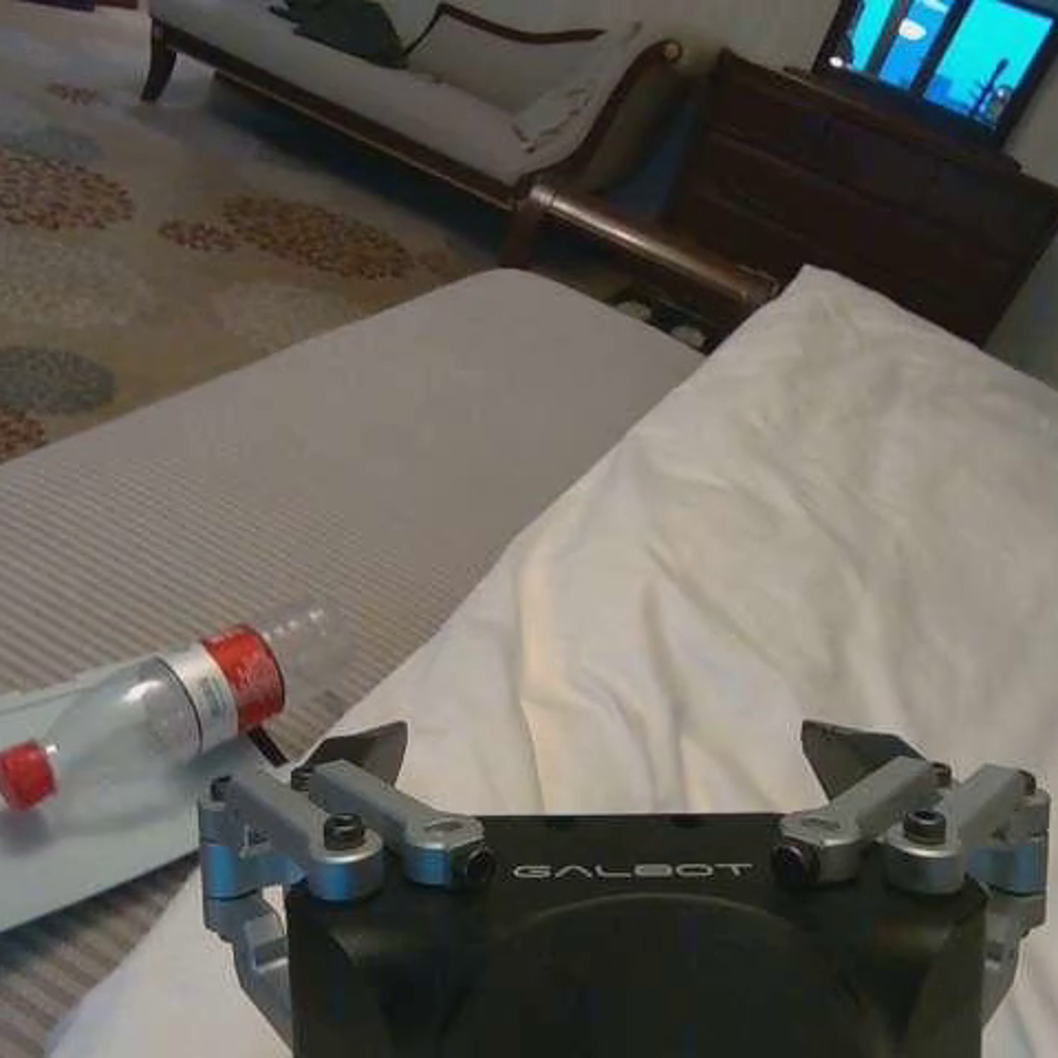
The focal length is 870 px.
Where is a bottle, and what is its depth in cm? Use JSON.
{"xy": [170, 706], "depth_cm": 47.8}
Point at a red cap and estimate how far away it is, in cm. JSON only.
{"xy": [23, 776], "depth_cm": 42.8}
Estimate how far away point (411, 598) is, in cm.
72.4
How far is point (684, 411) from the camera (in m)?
0.86
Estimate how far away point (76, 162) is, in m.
2.38
